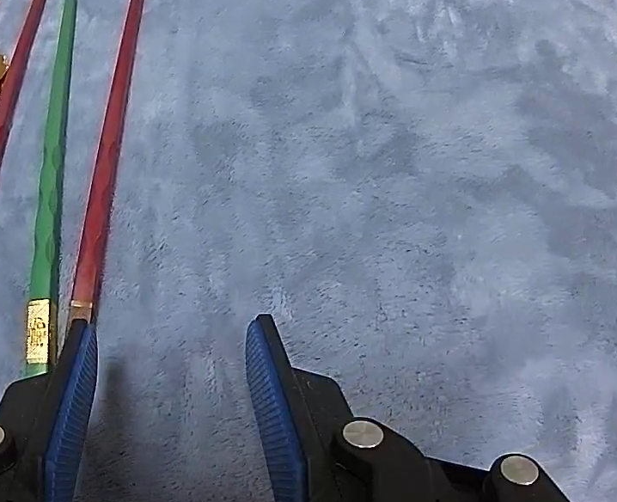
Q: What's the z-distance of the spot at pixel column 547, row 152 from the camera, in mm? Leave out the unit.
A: 179
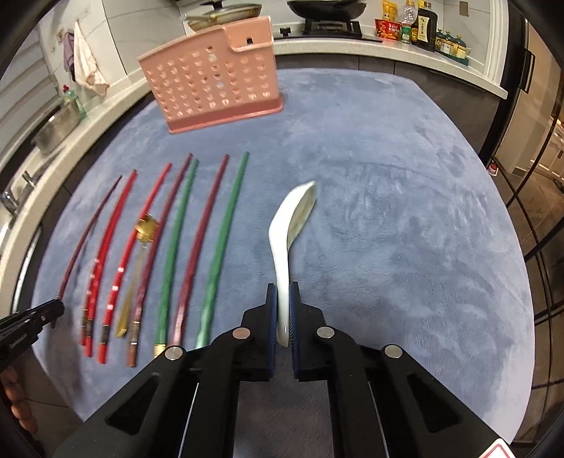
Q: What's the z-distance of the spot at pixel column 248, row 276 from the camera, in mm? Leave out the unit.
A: 154
